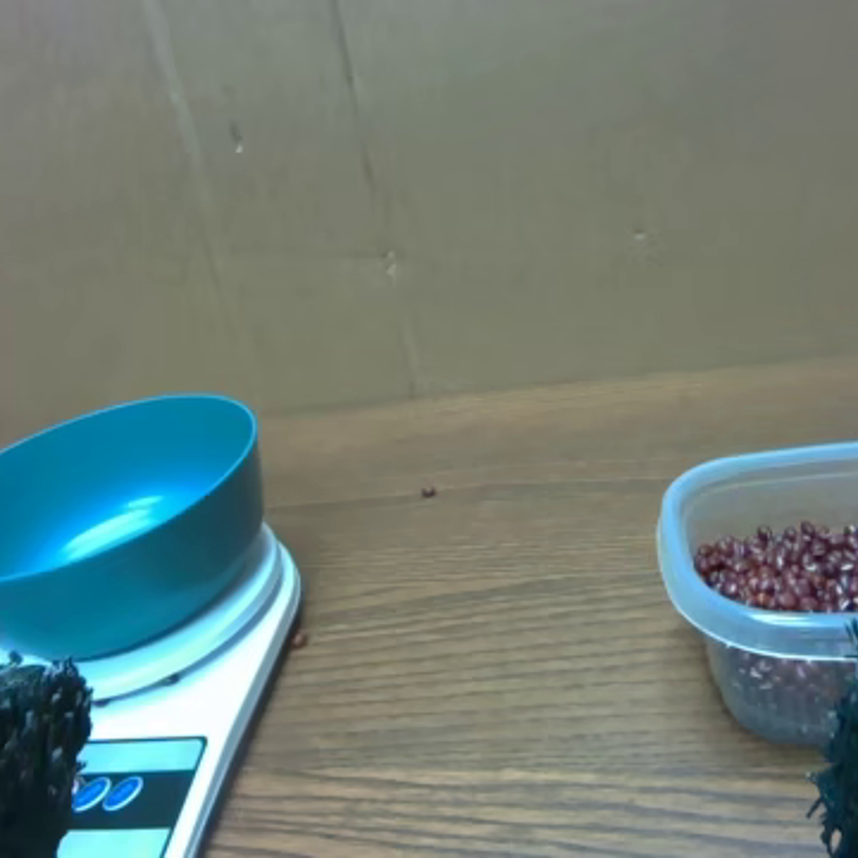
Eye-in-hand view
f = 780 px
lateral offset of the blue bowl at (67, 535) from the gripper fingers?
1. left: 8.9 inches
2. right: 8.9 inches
1
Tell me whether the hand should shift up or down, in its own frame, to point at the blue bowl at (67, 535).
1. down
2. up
1
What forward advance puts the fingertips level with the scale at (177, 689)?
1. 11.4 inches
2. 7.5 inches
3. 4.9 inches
2
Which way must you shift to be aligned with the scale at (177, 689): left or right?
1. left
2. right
1
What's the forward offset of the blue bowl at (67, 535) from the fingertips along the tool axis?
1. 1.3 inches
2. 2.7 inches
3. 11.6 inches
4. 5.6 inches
3
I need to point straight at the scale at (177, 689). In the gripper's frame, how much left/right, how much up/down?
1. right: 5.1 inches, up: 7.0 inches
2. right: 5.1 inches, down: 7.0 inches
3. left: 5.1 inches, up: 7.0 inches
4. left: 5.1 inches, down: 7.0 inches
4
